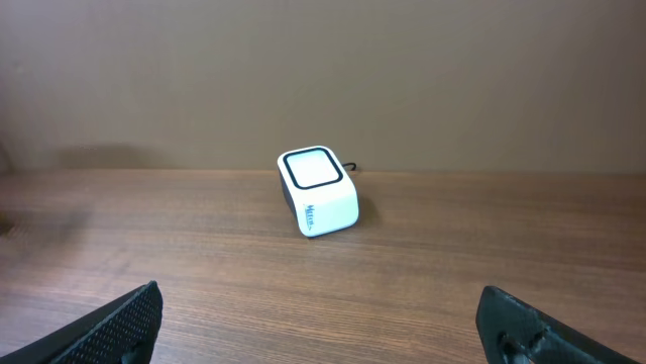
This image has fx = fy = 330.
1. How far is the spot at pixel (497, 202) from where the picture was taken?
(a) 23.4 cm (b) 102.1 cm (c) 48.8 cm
(c) 48.8 cm
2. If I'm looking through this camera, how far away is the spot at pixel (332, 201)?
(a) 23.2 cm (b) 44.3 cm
(b) 44.3 cm
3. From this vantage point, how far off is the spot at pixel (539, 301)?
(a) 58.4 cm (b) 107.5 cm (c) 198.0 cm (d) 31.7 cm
(d) 31.7 cm
